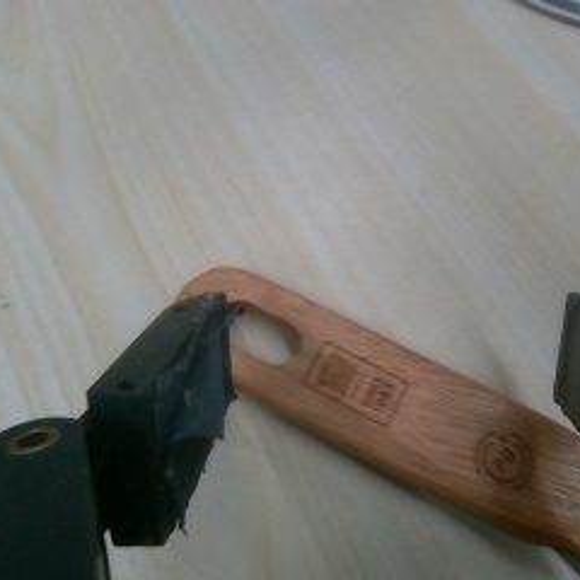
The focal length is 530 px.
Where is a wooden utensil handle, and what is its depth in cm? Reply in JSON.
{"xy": [421, 421], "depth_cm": 10.8}
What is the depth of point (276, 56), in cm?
15.6
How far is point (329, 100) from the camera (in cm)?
15.1
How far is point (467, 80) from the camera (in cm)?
15.4
